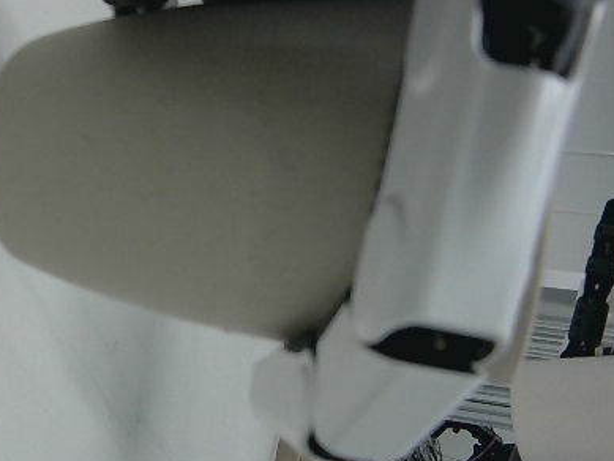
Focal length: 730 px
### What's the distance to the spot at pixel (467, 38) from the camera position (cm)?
About 7.9 cm

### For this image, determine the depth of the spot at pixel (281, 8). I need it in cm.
About 11.6 cm

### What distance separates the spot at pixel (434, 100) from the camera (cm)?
About 8.3 cm

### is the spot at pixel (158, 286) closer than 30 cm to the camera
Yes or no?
Yes

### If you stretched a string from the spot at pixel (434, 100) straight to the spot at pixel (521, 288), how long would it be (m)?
About 0.024 m

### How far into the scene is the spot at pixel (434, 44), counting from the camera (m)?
About 0.082 m

